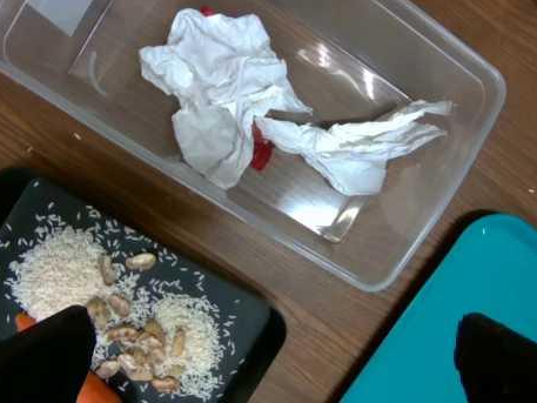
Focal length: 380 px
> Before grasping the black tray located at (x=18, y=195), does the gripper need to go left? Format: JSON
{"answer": true}
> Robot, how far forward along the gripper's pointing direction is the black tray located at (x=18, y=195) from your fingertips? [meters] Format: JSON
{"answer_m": 0.221}
